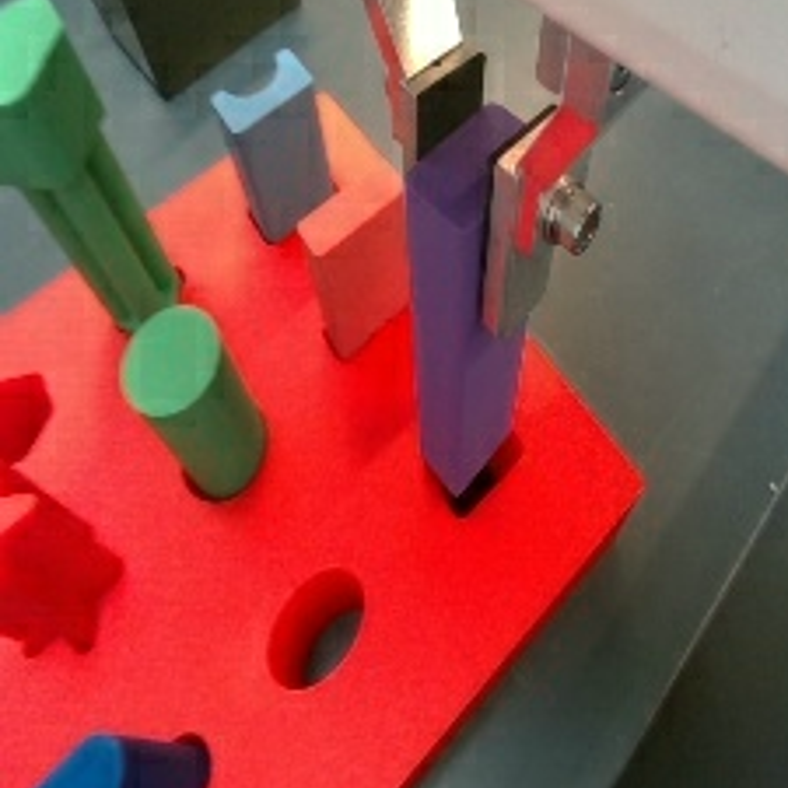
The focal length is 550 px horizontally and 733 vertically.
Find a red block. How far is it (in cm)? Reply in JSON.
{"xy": [355, 250], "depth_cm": 20.3}
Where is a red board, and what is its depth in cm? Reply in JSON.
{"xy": [344, 502], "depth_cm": 21.3}
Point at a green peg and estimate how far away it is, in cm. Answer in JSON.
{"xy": [180, 372], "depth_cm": 17.8}
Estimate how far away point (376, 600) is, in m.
0.198
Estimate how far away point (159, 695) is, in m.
0.188
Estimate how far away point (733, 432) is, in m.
0.271
